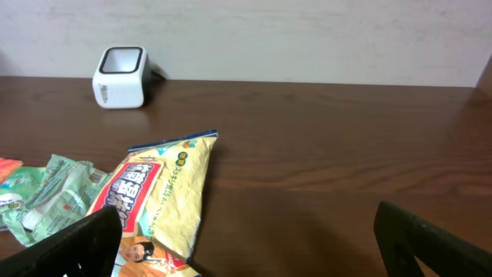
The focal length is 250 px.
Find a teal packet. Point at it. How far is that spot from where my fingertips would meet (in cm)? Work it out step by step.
Where the fingertips would meet: at (243, 229), depth ~ 9.5 cm
Teal packet: at (57, 206), depth ~ 23.7 cm
Forward = object depth - fingertip depth = 23.7 - 9.5 = 14.2 cm
Right of the fingertips ~ -17.9 cm
Down from the fingertips ~ 3.2 cm
Total distance = sqrt(forward**2 + right**2 + down**2) = sqrt(14.2**2 + (-17.9)**2 + 3.2**2) = 23.1 cm
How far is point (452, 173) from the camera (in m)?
0.34
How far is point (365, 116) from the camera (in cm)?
46.2
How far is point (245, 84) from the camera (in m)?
0.58
